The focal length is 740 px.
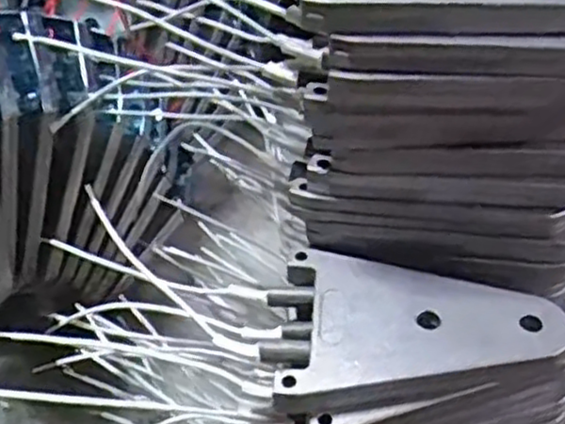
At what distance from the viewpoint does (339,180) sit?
275 mm

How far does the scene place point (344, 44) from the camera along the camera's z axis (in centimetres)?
23.6

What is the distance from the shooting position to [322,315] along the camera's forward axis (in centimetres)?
26.8

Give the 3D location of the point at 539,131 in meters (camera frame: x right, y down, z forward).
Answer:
(0.090, -0.028, 0.256)

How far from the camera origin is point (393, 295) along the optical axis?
273mm

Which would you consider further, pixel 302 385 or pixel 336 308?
pixel 336 308

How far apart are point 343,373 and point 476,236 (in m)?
0.077

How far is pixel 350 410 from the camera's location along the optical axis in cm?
24.7

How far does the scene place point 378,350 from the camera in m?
0.256

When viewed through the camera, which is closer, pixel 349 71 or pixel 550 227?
pixel 349 71

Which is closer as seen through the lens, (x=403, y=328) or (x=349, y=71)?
(x=349, y=71)

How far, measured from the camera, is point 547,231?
276 mm

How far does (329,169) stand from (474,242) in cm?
6.3

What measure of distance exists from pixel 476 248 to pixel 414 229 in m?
0.025

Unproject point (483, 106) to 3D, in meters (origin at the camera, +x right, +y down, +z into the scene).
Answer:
(0.068, -0.035, 0.246)

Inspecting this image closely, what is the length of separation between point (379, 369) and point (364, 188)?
6.7 cm

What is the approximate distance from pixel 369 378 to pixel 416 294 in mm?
41

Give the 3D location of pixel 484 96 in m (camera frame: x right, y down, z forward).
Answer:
(0.067, -0.038, 0.241)

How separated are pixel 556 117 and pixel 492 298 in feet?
0.229

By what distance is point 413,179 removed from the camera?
0.891ft

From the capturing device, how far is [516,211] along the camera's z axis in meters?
0.274
